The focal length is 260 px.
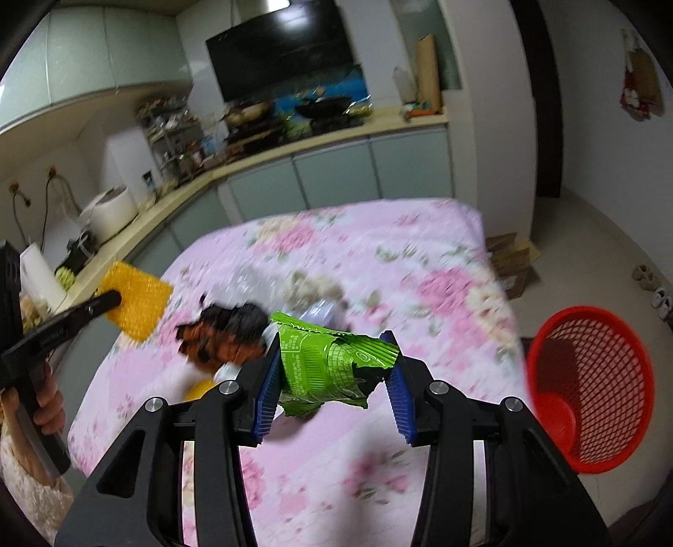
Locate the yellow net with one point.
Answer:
[137,305]

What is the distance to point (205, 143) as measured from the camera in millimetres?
1413

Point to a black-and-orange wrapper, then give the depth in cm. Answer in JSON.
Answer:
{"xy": [227, 337], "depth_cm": 20.4}

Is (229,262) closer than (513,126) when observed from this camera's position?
Yes

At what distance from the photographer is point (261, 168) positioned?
113.9 cm

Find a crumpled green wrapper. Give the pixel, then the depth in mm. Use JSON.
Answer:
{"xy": [324, 362], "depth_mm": 96}

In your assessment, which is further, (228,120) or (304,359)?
(228,120)

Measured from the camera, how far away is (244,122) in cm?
115.7

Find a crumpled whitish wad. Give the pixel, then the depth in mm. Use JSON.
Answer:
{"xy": [311, 290], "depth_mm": 267}

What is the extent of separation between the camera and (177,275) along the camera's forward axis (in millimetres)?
494

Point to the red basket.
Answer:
(589, 391)

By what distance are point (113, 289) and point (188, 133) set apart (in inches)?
65.18

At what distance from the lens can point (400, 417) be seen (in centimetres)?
7.5

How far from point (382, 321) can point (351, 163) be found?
3.314 feet

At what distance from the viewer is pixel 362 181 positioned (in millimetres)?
1166

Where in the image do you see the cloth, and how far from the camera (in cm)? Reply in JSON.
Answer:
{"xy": [379, 463], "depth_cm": 16.1}

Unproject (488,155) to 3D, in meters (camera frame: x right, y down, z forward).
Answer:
(0.594, -0.464, 0.787)

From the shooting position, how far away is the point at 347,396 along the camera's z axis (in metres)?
0.101

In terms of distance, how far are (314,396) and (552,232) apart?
189.9cm

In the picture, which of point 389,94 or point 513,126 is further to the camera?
point 389,94

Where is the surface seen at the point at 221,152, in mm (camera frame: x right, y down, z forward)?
(-696, -761, 1356)

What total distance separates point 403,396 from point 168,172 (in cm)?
168.4

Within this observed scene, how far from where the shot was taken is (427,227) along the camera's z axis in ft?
1.315
